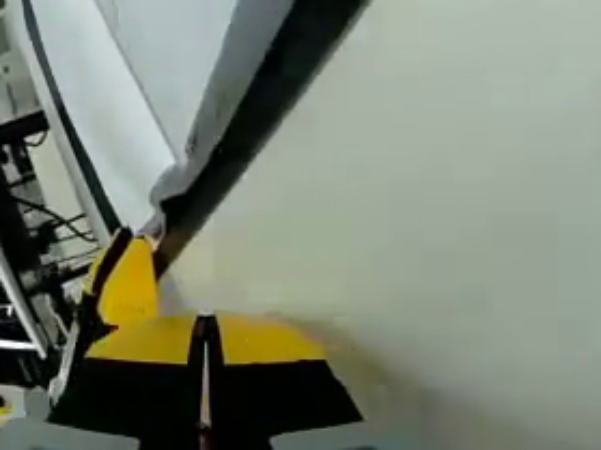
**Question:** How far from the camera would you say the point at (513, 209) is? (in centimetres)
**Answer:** About 6 cm from the camera.

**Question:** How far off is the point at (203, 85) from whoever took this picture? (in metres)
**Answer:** Depth: 0.08 m.

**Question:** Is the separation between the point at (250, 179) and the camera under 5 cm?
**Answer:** no

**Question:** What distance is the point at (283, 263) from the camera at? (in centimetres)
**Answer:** 12 cm or so.

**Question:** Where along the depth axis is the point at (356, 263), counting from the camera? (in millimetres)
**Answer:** Maybe 90 mm.

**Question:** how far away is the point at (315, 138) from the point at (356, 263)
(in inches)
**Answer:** About 1 in.

